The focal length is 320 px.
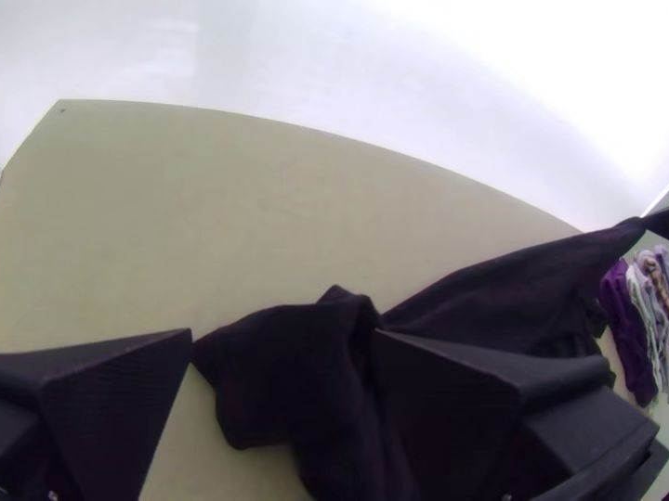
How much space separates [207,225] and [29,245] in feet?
0.507

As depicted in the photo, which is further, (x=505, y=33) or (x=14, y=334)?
(x=505, y=33)

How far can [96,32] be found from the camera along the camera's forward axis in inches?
11.06

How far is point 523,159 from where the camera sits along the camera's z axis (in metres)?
0.550

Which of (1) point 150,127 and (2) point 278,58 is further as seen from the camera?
(2) point 278,58

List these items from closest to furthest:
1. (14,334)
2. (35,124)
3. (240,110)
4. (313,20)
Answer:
(14,334) → (35,124) → (313,20) → (240,110)

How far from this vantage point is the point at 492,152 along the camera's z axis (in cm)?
53.8

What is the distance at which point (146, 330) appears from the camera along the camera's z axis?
177 mm

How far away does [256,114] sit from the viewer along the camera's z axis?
450 mm

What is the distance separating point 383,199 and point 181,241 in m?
0.204

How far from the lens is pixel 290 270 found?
0.798 feet

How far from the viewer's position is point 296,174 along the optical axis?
30.5 cm

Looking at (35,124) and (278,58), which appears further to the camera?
(278,58)

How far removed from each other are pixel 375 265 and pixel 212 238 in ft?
0.455

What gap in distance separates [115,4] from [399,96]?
438 millimetres

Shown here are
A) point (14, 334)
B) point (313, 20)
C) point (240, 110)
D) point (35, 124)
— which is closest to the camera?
point (14, 334)

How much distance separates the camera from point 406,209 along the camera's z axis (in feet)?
1.108

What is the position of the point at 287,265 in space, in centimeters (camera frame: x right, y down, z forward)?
(-3.6, 1.2, 24.5)

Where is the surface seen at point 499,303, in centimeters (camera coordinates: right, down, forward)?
(15.1, 4.6, 26.0)

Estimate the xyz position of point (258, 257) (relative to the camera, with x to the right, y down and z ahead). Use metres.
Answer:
(-0.058, 0.005, 0.240)

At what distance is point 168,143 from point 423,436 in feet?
1.026

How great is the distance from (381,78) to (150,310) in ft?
1.390

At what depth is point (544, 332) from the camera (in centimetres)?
26.1
